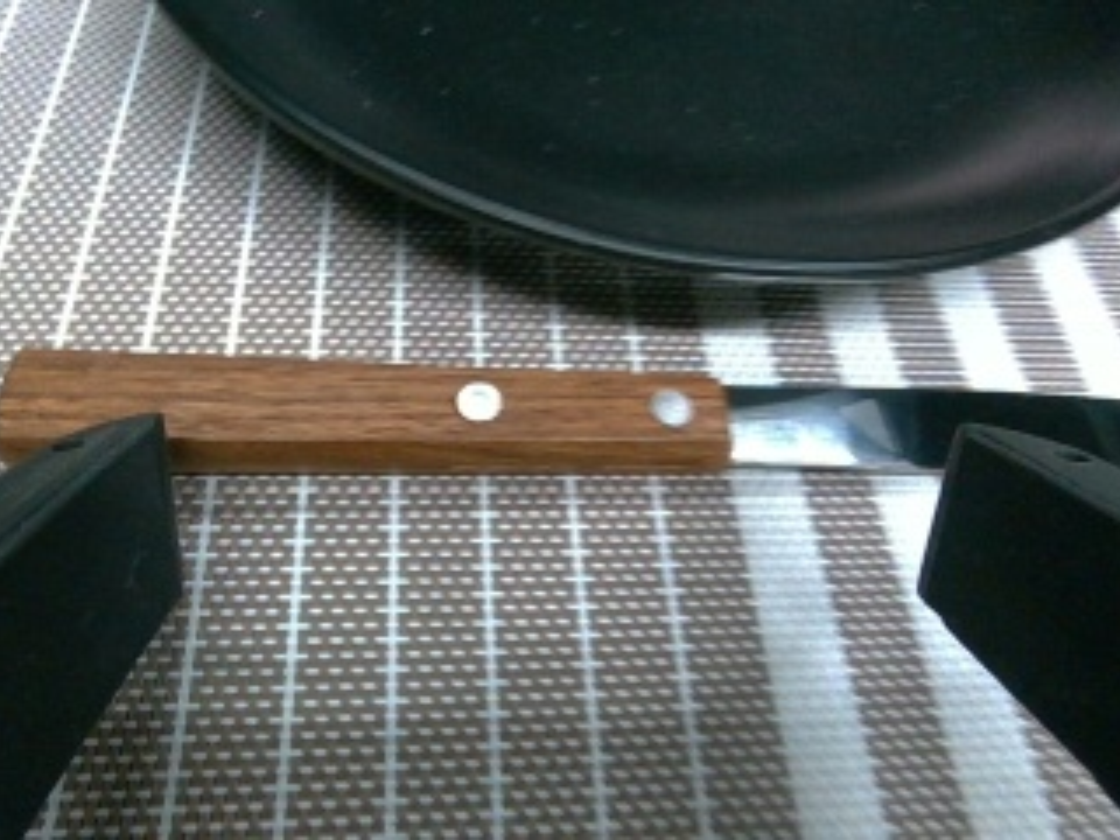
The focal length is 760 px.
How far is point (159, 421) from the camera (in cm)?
8.0
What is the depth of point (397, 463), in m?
0.105
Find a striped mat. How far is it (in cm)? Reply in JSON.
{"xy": [439, 666], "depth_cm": 9.9}
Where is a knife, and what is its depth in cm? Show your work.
Position in the image: (369, 414)
Endpoints: (606, 469), (609, 371)
Size in pixels = √((609 - 606)² + (469 - 371)²) = 98 px
Actual size ≈ 1.4 cm
Depth = focal length × actual size / size in pixels = 760 × 1.4 / 98 = 10.9 cm
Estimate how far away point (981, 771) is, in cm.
9.9
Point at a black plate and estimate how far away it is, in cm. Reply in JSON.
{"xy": [719, 120], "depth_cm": 14.0}
